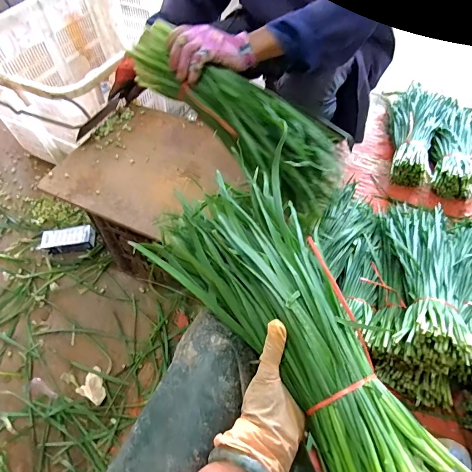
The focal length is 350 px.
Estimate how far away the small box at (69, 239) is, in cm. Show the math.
Edges: (38, 245), (96, 236)
Physical span ≈ 16.1 cm
Apparent span = √((96 − 38)² + (245 − 236)²) = 59 px
Depth = focal length × physical span / apparent span = 350 × 16.1 / 59 = 95.5 cm
